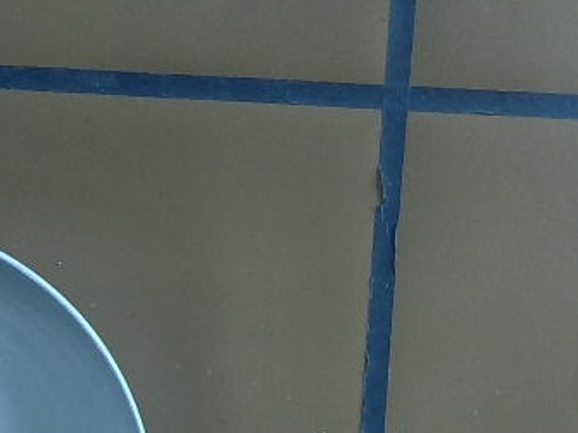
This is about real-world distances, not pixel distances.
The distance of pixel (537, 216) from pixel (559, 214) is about 0.9 cm.
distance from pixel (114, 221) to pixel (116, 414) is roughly 7.8 cm
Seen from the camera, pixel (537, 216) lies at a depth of 32.9 cm.
